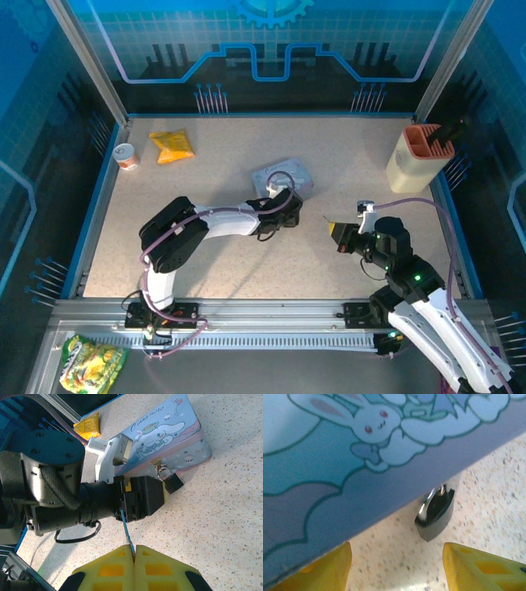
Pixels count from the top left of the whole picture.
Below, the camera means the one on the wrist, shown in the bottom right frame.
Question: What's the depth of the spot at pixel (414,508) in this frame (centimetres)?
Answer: Approx. 12.1 cm

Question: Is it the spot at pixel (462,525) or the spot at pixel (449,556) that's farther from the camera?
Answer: The spot at pixel (462,525)

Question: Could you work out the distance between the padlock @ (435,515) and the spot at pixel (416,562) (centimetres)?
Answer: Approx. 4.1 cm

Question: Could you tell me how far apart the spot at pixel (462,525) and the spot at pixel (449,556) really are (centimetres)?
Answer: Approx. 5.2 cm

